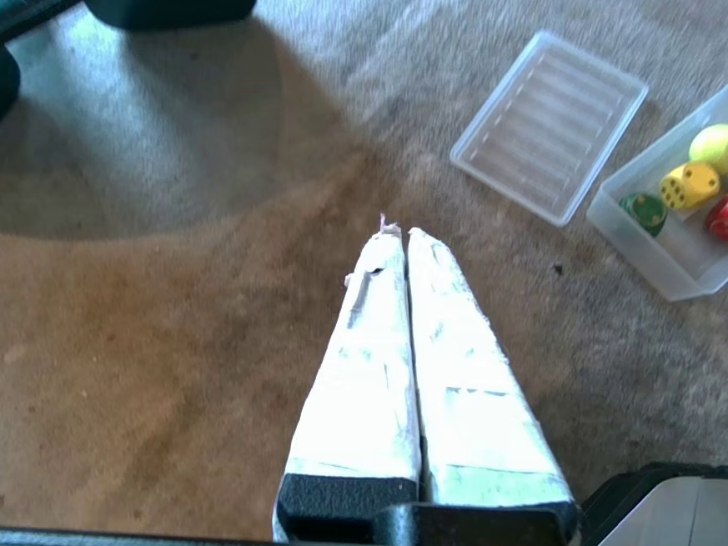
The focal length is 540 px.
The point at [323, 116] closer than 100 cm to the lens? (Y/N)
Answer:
Y
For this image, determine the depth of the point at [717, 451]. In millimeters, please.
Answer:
I'd say 652 mm.
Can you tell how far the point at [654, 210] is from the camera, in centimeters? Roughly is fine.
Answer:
Approximately 69 cm.
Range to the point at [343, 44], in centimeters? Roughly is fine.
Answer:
Approximately 83 cm.
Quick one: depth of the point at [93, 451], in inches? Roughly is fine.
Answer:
Its depth is about 25 in.
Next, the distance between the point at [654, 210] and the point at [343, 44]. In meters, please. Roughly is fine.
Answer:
~0.50 m
